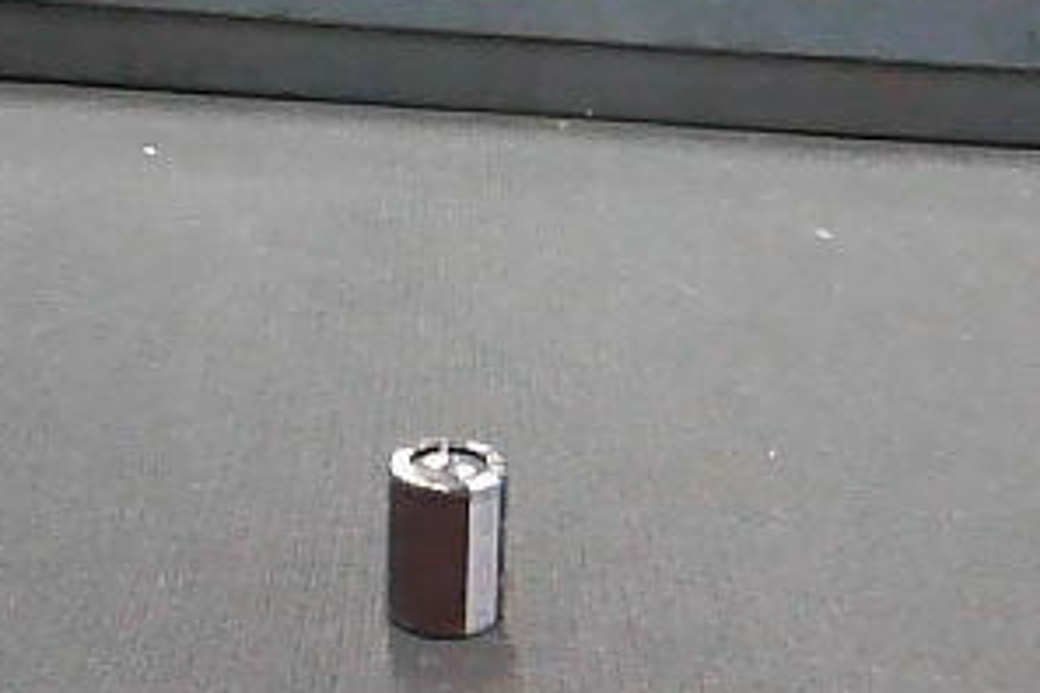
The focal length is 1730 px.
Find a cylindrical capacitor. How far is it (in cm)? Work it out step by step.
Position in the image: (449, 544)
Endpoints: (446, 442), (446, 638)
Span in pixels = 638 - 442 = 196 px
True span ≈ 4.8 cm
Distance from the camera = focal length · true span / span in pixels = 1730 · 4.8 / 196 = 42.4 cm
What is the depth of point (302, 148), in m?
0.812
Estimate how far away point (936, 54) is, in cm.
89.1
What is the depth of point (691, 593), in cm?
45.8
